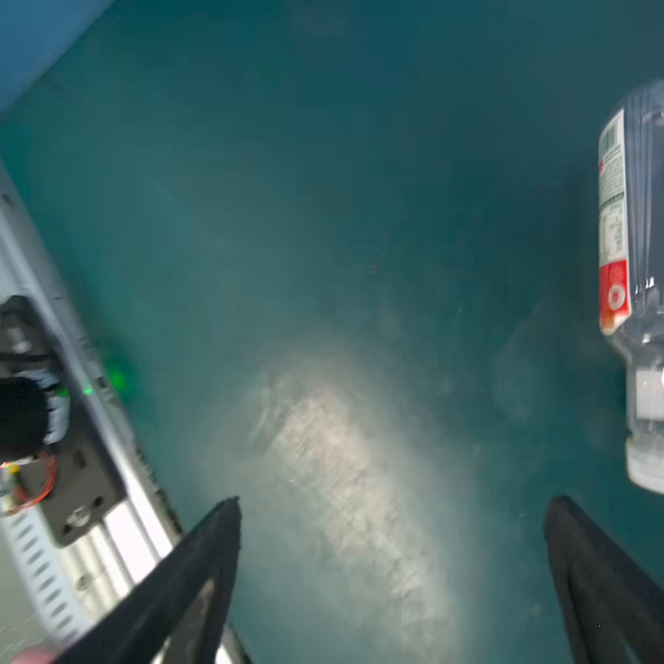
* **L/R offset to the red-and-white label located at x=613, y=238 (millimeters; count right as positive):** +128
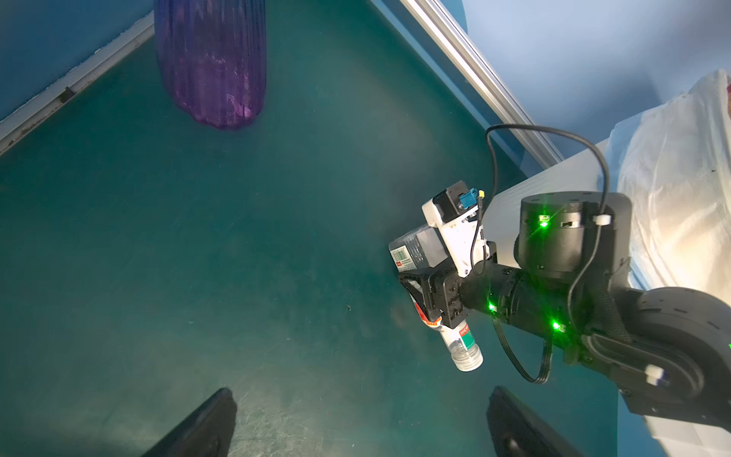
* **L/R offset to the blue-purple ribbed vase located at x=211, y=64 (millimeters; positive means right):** -133
